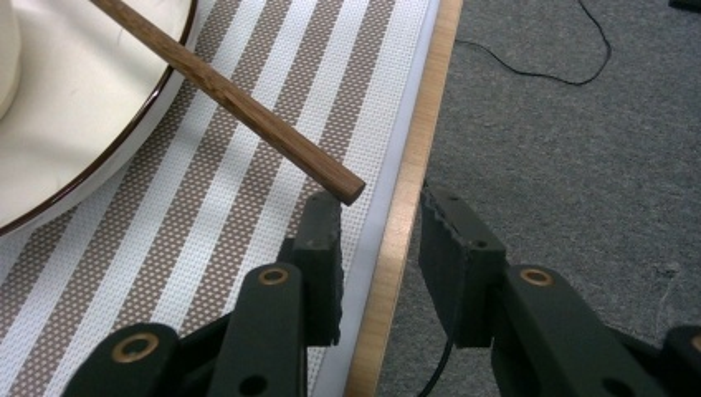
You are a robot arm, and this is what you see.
Depth of the chopstick located at [240, 103] from the viewer?
9.3 centimetres
The plate located at [100, 124] or pixel [609, 220], farther from camera?
pixel [609, 220]
Say how far pixel [505, 339] is from the chopstick located at [240, 103].
8.2 centimetres
Distance of pixel [660, 277] from the lens?
73.2 centimetres
